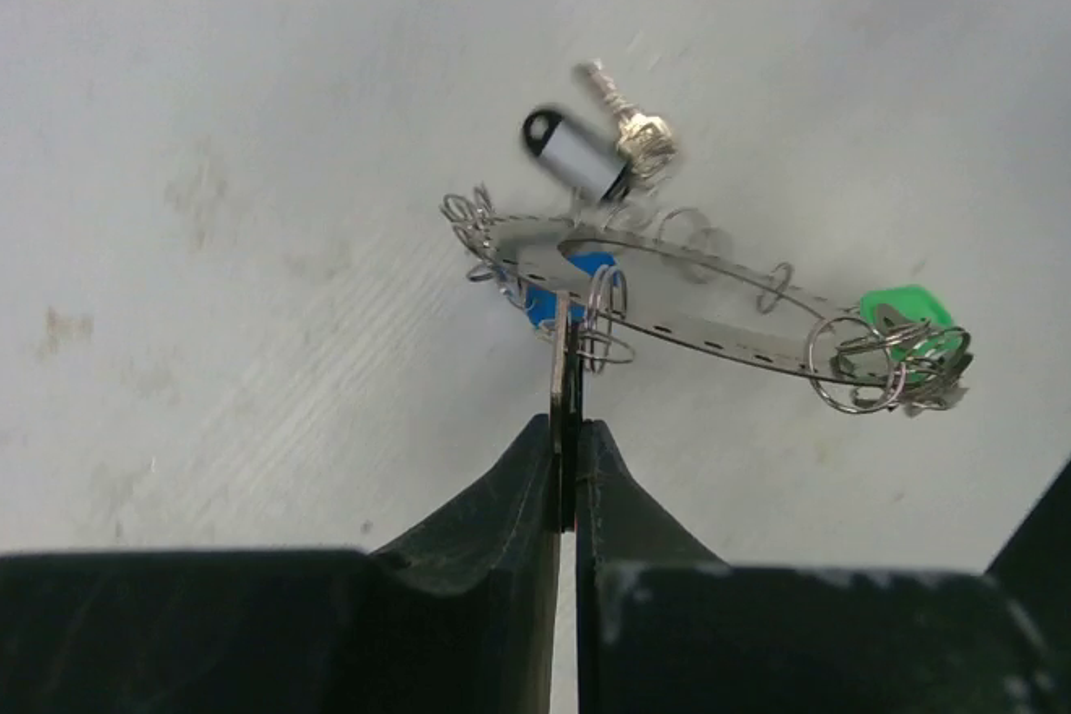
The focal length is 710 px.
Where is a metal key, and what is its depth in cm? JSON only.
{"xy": [645, 146], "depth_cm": 28.6}
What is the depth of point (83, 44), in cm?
24.7
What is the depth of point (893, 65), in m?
0.307
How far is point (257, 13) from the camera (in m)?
0.258
